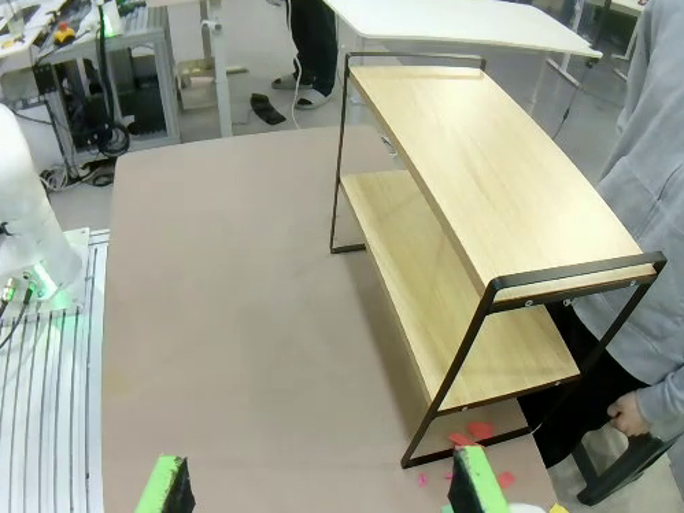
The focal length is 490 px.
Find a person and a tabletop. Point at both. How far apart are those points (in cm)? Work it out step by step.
Person: pixel (632, 414), depth ≈ 72.3 cm
Tabletop: pixel (239, 329), depth ≈ 75.5 cm
Gap in the image plane ≈ 70.7 cm
Depth gap = 75.5 − 72.3 = 3.2 cm
Distance = √(gap in the image plane² + depth gap²) = √(70.7² + 3.2²) = 70.8 cm
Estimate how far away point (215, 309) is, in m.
0.780
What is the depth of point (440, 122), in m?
0.504
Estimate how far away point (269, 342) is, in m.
0.741
